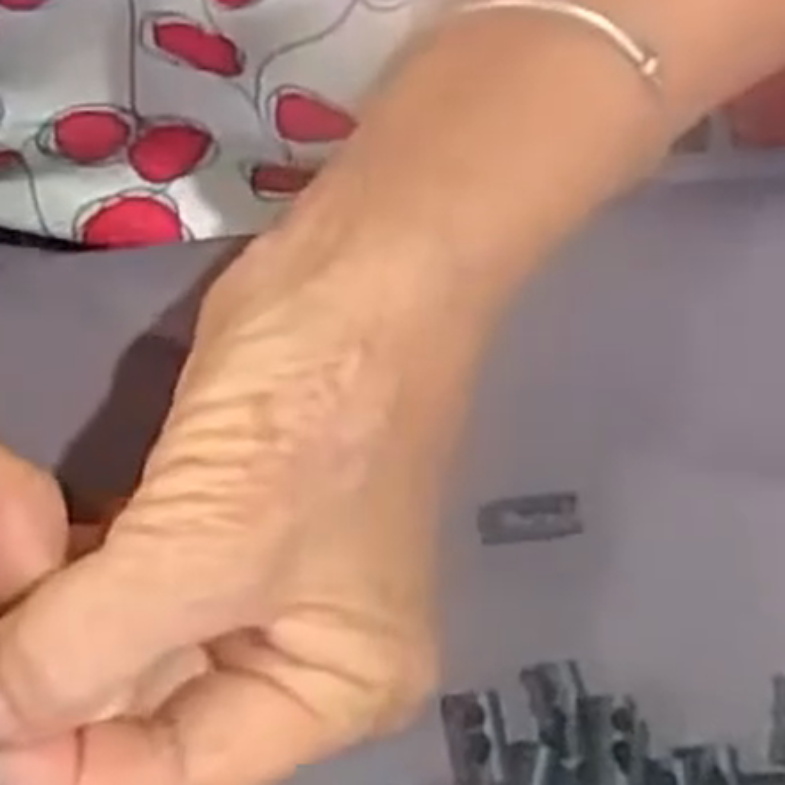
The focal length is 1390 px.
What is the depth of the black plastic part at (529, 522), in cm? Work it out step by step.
Edge pixels: (476, 524), (581, 514)
Physical size: about 2.2 cm
Apparent size = sqrt((581 - 476)^2 + (524 - 514)^2) = 105 px
Depth = focal length * physical size / apparent size = 1390 * 2.2 / 105 = 29.1 cm
